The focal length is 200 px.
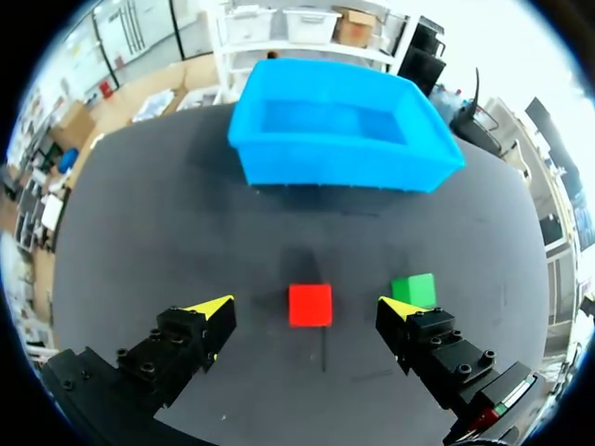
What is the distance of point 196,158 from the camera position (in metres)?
0.20

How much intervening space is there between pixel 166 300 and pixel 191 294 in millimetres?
31

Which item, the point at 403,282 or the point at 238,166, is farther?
the point at 238,166

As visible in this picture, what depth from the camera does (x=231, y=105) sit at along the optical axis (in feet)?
0.80

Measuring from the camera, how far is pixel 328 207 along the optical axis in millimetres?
193

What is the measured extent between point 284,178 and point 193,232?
104 millimetres

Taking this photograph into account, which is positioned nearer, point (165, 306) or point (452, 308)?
point (165, 306)

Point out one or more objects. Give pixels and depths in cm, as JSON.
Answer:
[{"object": "green cube", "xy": [414, 289], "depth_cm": 14.2}, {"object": "red cube", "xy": [309, 305], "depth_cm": 13.2}, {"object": "counter", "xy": [178, 224], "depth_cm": 17.1}, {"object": "blue plastic box", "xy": [335, 166], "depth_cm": 17.0}]

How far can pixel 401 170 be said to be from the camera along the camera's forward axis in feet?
0.56

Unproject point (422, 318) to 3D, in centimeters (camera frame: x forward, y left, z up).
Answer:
(6.0, -4.5, -3.5)

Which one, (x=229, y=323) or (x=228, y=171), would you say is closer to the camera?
(x=229, y=323)

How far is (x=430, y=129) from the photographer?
187mm

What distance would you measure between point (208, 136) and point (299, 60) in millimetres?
156

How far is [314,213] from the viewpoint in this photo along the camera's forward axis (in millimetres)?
190

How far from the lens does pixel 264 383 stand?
129 millimetres

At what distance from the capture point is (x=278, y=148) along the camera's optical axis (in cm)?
14.3

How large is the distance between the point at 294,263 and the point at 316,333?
6.5cm

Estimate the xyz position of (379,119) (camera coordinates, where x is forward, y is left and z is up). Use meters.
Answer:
(0.252, -0.113, 0.165)
